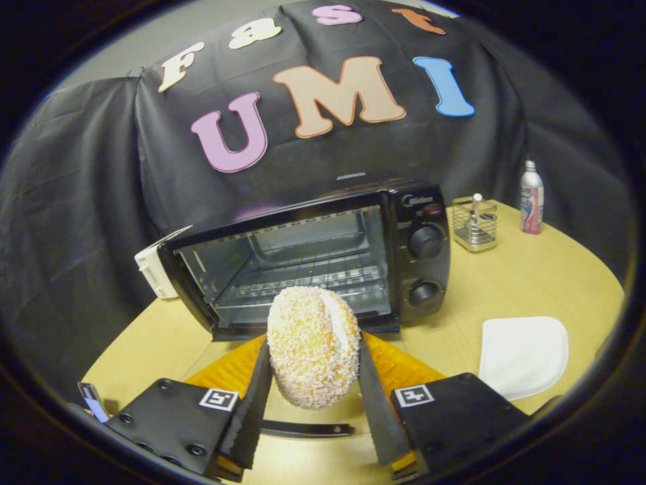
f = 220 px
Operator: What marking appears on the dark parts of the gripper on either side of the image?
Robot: Each side bears a square black-and-white fiducial marker.
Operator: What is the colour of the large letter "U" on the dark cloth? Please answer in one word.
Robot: Purple
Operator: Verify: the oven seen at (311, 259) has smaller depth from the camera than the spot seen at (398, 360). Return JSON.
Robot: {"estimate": false}
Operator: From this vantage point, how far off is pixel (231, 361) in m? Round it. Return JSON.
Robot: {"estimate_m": 0.09}
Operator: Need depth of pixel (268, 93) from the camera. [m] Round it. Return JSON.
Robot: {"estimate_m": 0.53}
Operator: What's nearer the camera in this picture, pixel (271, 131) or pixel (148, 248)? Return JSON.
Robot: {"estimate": "pixel (148, 248)"}
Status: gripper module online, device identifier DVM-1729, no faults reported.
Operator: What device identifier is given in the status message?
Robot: The device identifier given is DVM-1729.
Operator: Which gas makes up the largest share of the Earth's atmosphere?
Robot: Nitrogen makes up the largest share of the Earth's atmosphere.
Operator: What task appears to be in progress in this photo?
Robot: The gripper appears to be moving a bread-like item into or out of a toaster oven.
